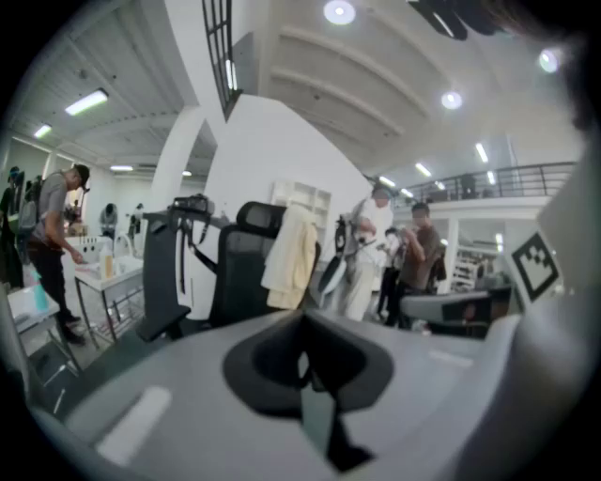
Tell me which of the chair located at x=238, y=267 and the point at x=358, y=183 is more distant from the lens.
The point at x=358, y=183.
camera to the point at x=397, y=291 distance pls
Approximately 1208 millimetres.
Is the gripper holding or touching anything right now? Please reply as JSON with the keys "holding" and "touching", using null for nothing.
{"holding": null, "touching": null}
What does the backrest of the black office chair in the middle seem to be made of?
It seems to be made of black mesh fabric.
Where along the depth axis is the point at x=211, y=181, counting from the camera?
Approximately 1934 millimetres.
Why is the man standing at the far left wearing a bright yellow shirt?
His shirt is grey, not yellow.
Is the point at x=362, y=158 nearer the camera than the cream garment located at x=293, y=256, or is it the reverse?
The cream garment located at x=293, y=256.
